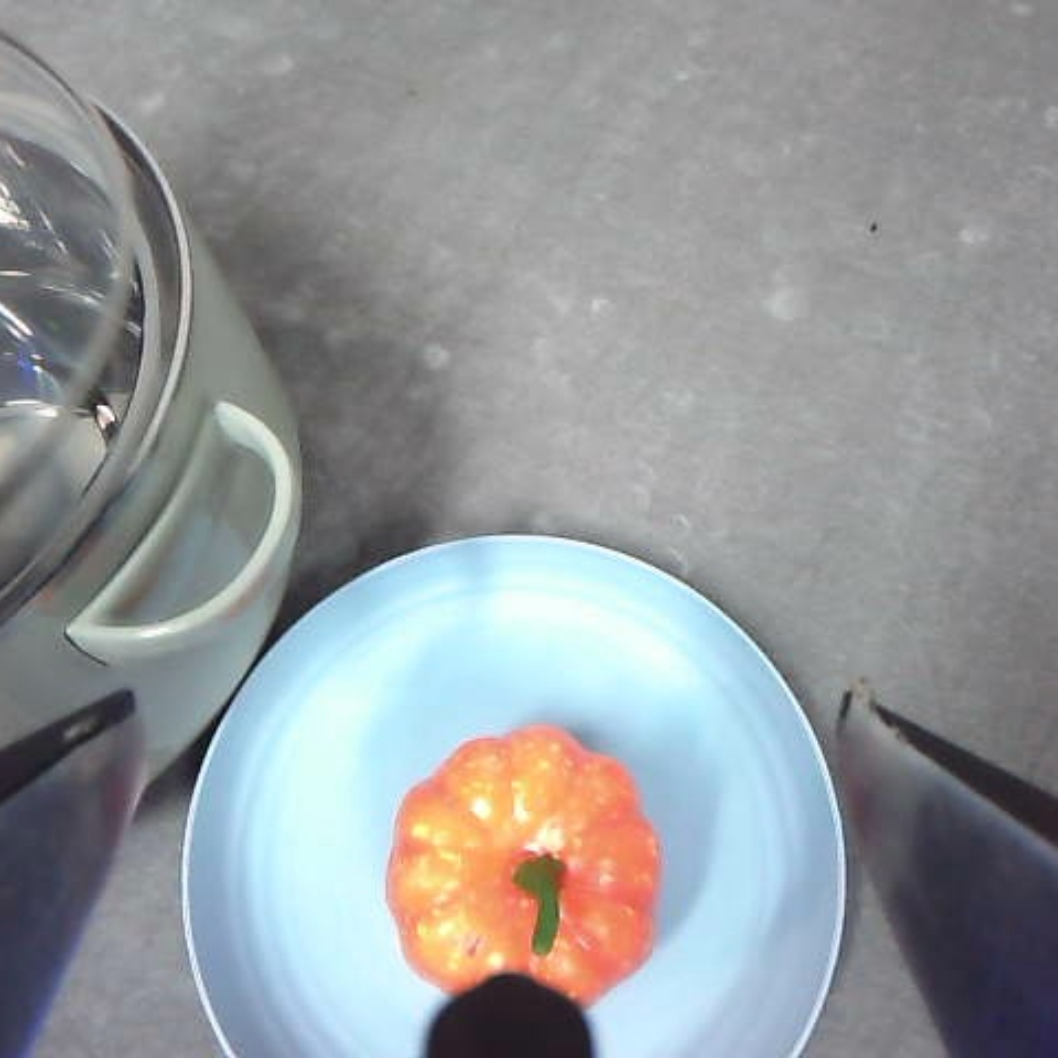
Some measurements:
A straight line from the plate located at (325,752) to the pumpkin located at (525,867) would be 100mm long.
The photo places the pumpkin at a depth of 267mm.
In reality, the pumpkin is 74mm wide.
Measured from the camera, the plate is 341mm away.
